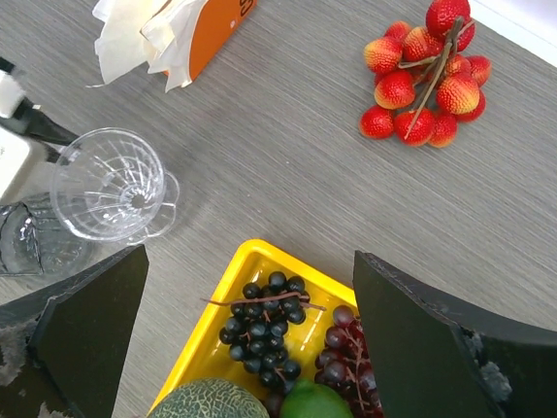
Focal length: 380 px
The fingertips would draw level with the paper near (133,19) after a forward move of 31.5 centimeters.
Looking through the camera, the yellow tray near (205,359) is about 39.0 centimeters away.
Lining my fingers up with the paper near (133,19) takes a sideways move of 12.2 centimeters left.
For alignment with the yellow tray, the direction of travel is left.
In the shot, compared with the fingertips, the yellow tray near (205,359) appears lower.
